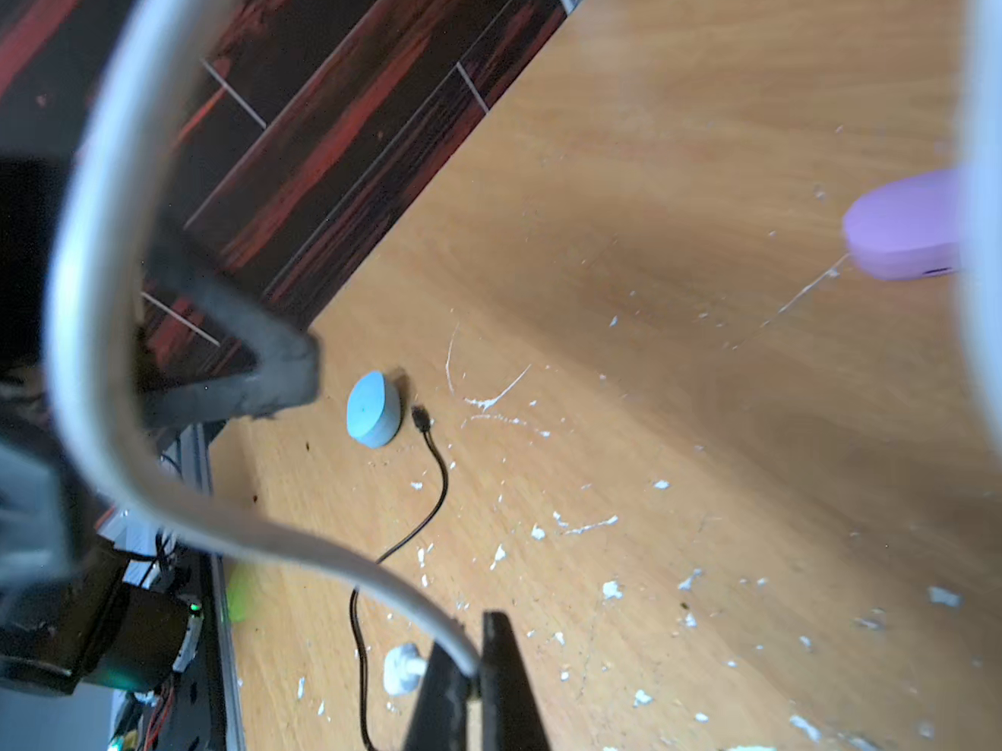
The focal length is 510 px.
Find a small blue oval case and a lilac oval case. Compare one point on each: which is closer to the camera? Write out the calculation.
Small blue oval case: pixel (374, 403), depth ≈ 39.3 cm
Lilac oval case: pixel (901, 222), depth ≈ 22.4 cm
Comparison: 22.4 < 39.3
Answer: lilac oval case
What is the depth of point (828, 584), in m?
0.192
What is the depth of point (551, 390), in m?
0.325
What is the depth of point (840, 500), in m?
0.203
